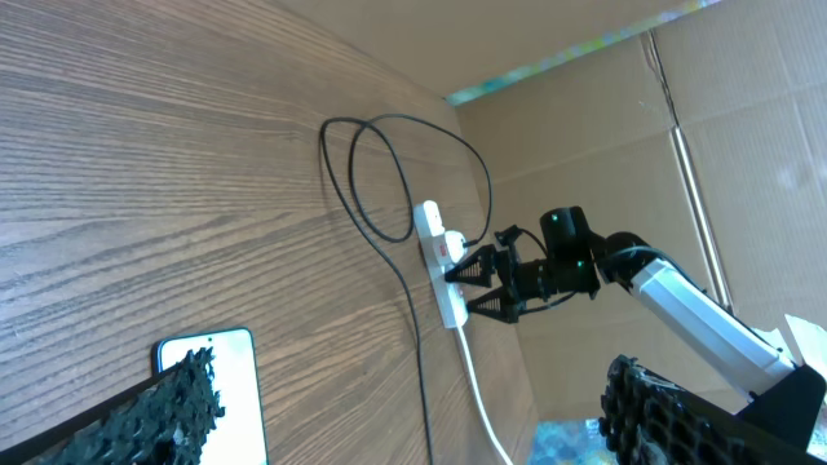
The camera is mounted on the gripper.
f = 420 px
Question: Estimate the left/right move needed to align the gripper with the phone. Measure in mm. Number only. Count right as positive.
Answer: -126

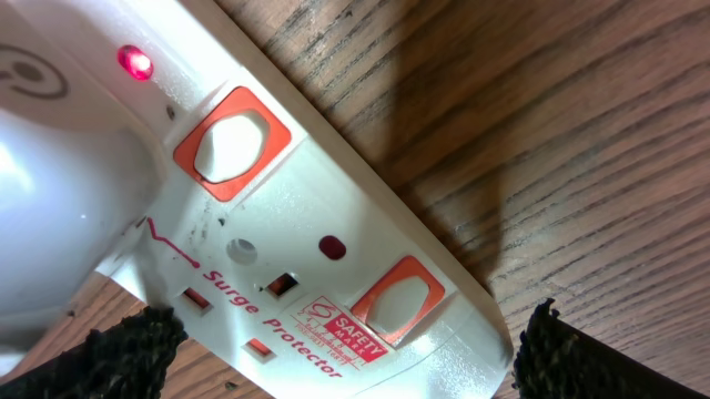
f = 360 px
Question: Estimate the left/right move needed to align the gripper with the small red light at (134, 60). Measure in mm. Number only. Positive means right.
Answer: -41

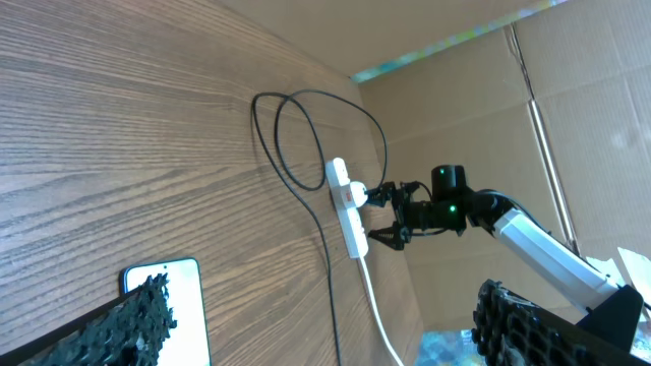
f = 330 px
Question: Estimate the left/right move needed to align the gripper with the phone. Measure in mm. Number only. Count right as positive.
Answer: -126

